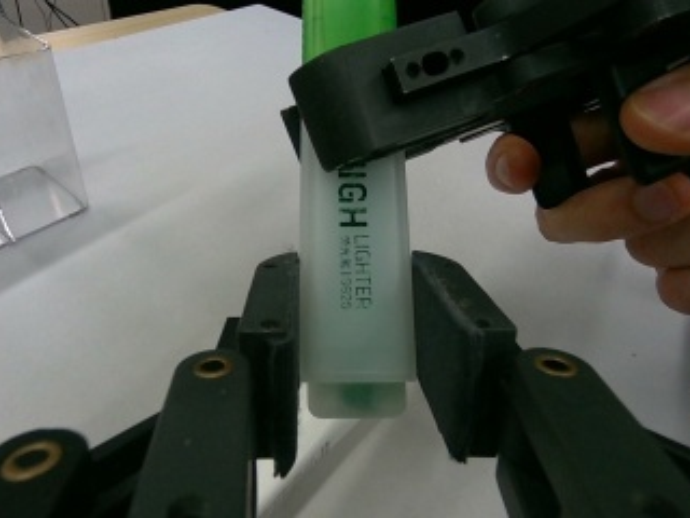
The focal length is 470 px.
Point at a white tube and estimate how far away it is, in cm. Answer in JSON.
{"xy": [356, 264], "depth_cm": 8.8}
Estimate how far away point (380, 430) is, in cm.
18.1
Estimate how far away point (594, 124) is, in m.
0.135
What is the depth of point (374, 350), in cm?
8.6
